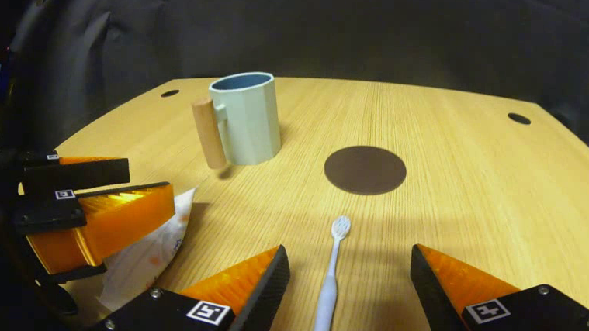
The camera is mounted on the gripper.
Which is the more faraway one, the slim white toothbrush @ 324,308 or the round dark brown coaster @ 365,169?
The round dark brown coaster
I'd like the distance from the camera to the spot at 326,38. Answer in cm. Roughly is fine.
Approximately 49 centimetres
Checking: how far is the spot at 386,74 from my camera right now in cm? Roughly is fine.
Approximately 50 centimetres
